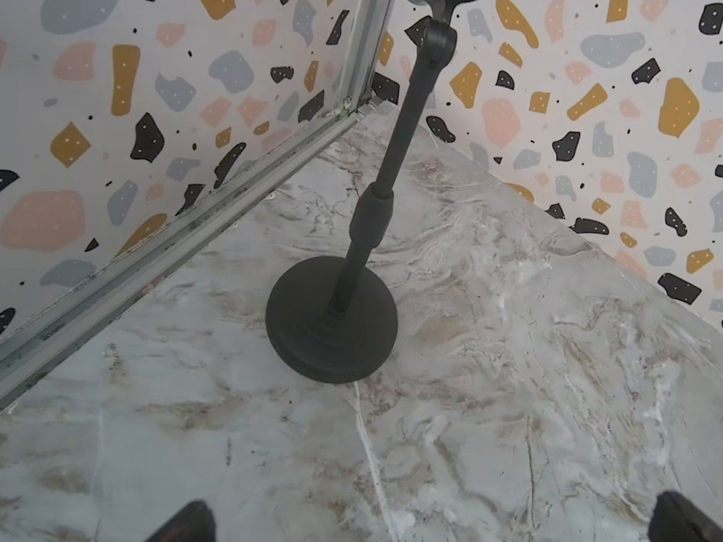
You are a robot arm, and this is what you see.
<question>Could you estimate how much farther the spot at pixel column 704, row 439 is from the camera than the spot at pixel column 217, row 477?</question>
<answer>about 113 mm</answer>
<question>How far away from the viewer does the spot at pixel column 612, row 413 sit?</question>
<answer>about 418 mm</answer>
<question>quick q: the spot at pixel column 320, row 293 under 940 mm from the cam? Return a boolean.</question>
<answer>true</answer>
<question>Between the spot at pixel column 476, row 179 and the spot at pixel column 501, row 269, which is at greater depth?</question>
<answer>the spot at pixel column 476, row 179</answer>
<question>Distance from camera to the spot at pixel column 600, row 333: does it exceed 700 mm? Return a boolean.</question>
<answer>false</answer>
